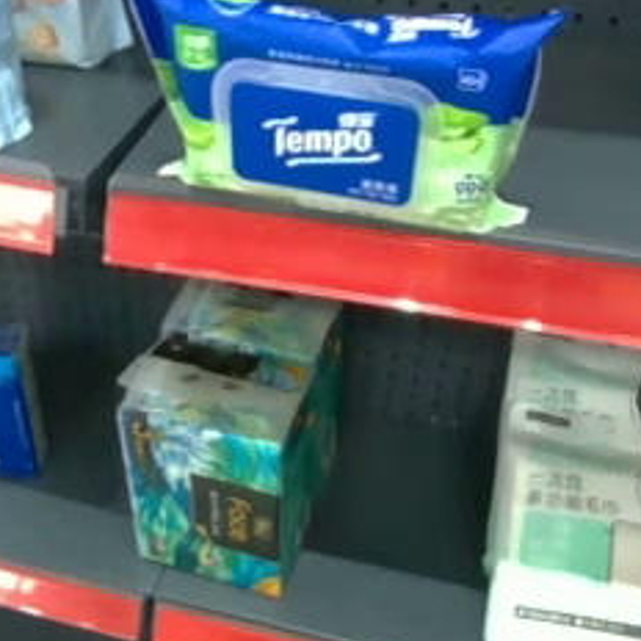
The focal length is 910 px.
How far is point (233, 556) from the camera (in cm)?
75.2
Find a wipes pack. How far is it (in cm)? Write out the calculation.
Pixel: (346, 95)
Opposite edges: (163, 89), (526, 122)
Size in pixels = √((526 − 163)² + (122 − 89)²) = 364 px
Actual size ≈ 18.2 cm
Depth = focal length × actual size ÷ size in pixels = 910 × 18.2 ÷ 364 = 45.5 cm
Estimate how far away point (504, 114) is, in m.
0.423
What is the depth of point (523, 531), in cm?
73.3
